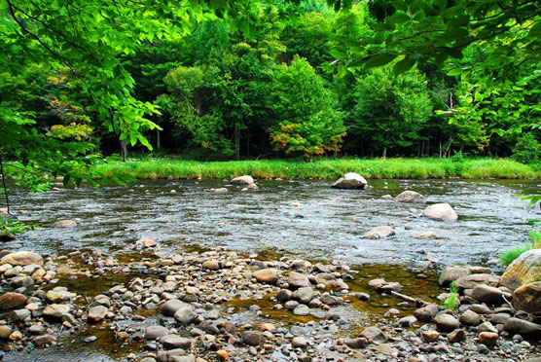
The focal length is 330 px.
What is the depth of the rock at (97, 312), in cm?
434.4
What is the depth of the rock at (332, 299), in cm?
491.0
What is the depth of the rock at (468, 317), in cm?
423.0
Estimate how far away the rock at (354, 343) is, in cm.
377.5
